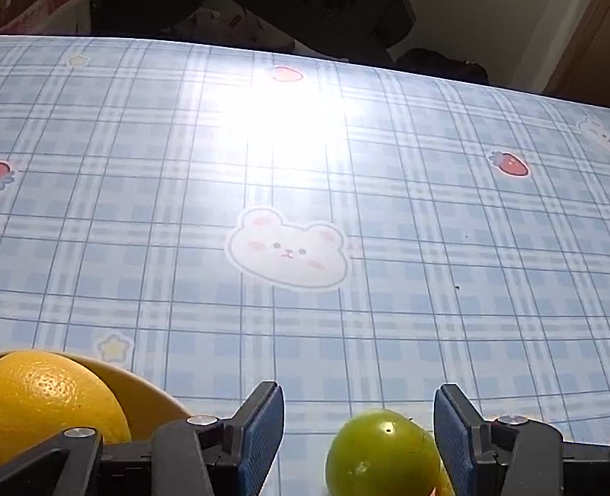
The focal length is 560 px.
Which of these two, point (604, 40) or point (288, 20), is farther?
point (288, 20)

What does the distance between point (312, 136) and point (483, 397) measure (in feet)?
0.646

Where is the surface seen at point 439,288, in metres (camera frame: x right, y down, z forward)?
(0.073, 0.022, 0.300)

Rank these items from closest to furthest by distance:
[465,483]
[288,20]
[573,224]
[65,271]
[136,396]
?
[465,483], [136,396], [65,271], [573,224], [288,20]

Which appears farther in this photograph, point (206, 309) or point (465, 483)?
point (206, 309)

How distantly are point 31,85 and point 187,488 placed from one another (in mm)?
361

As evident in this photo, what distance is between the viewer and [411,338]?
0.277 metres

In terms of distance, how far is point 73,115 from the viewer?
0.340 m

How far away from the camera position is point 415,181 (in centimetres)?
35.1

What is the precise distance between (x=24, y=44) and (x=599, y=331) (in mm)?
465

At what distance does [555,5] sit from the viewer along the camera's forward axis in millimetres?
934

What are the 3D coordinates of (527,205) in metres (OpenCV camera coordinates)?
(0.150, -0.029, 0.357)

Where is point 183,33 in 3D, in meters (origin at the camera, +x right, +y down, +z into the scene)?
(-0.276, -0.471, 1.154)

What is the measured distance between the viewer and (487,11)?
113.7cm

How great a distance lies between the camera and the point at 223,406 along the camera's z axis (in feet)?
0.785

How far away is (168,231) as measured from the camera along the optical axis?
0.294 metres

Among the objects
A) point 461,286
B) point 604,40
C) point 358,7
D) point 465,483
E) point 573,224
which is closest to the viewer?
point 465,483

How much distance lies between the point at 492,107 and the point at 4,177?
363 millimetres

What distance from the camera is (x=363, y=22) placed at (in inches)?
37.67

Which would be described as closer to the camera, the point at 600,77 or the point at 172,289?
the point at 172,289

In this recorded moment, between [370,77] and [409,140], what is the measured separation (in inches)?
3.06

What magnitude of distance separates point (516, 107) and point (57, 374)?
0.403 m

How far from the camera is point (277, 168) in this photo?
33.7cm
